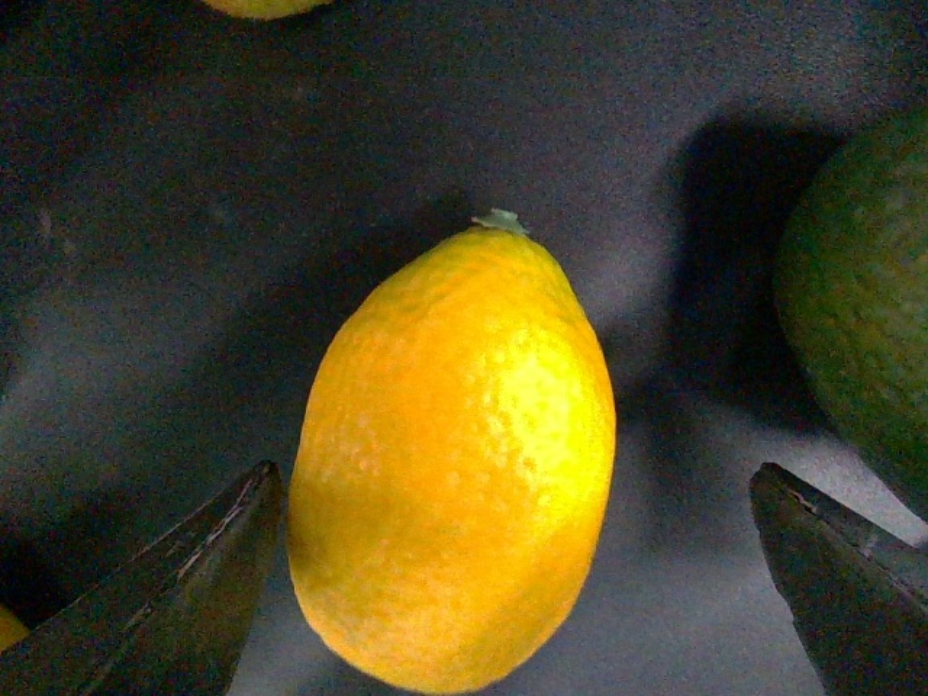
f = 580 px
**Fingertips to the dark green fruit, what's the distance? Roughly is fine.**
6 cm

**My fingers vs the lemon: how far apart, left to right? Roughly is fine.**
1 cm to the left

